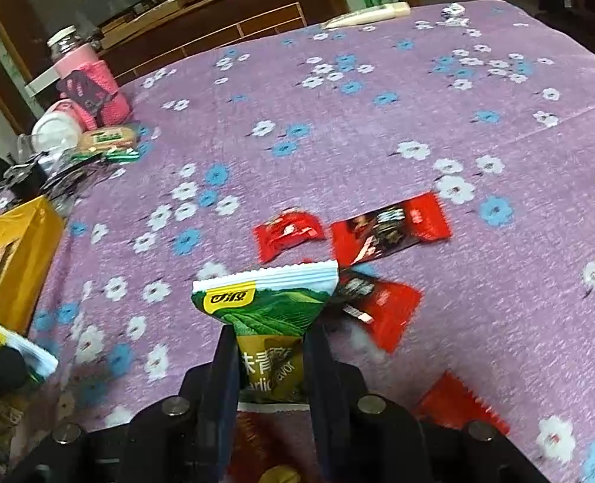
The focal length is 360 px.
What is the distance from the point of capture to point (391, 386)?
0.456 feet

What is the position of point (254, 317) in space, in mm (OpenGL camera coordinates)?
(-14, -25, -116)

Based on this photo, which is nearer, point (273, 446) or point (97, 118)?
point (273, 446)

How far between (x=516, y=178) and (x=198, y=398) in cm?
21.1

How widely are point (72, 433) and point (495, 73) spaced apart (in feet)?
1.257

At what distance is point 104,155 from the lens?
353mm

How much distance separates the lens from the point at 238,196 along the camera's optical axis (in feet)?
0.858

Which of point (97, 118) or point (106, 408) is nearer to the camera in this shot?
point (106, 408)

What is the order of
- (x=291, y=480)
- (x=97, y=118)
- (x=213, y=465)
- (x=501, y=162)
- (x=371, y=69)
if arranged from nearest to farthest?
(x=213, y=465), (x=291, y=480), (x=501, y=162), (x=371, y=69), (x=97, y=118)

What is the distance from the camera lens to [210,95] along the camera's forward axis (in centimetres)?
42.8

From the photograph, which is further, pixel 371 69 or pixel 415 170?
pixel 371 69

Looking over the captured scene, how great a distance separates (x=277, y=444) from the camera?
129 millimetres

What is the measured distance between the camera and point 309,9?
96.5cm

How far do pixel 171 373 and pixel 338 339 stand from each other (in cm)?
8.9

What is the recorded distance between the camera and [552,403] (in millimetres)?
108

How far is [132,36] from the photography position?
0.977m

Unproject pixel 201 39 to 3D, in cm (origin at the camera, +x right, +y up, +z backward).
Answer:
(-29.9, 65.3, -100.5)

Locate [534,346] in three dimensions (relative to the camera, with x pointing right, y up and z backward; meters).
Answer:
(0.103, -0.045, -0.127)

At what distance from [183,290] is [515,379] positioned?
0.608 feet

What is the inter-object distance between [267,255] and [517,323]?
140 millimetres

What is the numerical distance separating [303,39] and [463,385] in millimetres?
502

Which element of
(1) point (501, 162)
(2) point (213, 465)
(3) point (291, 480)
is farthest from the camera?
(1) point (501, 162)

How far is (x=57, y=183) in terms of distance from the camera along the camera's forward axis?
36.2 cm
